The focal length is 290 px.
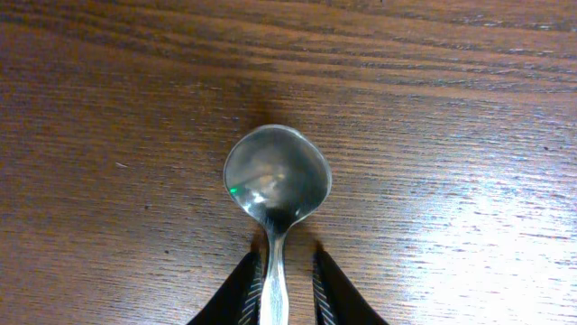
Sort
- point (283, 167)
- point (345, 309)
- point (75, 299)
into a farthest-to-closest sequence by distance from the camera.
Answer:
point (75, 299) → point (283, 167) → point (345, 309)

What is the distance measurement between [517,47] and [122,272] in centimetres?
13.4

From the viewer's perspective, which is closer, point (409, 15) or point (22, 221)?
point (409, 15)

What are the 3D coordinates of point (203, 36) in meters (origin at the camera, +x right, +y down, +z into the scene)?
(-0.021, -0.031, 0.072)

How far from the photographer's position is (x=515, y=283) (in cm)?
9.8

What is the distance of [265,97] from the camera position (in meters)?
0.077

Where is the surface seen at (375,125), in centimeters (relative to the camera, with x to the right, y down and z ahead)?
(2.3, -1.0, 7.9)

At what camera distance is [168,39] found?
72mm

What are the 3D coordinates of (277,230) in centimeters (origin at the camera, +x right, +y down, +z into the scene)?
(-0.4, 2.0, 8.9)

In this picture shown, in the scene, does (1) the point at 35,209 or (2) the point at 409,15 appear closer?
(2) the point at 409,15

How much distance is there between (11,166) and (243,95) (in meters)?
0.074

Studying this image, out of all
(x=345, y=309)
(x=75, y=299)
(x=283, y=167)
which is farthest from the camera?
(x=75, y=299)

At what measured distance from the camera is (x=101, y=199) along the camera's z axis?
0.293ft

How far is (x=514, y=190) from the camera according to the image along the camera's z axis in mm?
85

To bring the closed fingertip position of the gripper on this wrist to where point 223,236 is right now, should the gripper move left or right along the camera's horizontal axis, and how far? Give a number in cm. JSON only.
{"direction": "left", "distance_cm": 2.0}

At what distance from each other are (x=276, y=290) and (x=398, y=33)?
86 millimetres

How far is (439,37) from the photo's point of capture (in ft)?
0.231

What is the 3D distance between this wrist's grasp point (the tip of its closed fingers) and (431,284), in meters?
0.050

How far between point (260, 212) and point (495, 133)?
0.226 ft

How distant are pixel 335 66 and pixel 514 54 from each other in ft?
0.144

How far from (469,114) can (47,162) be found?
4.73 inches

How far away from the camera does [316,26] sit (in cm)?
7.0

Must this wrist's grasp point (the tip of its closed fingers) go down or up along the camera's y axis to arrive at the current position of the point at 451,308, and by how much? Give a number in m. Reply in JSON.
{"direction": "down", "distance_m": 0.018}

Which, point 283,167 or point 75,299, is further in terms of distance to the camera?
point 75,299

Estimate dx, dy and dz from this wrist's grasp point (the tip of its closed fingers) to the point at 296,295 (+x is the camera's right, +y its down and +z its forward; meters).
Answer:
(0.003, 0.012, 0.006)

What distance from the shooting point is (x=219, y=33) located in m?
0.071

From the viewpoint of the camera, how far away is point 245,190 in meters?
0.083
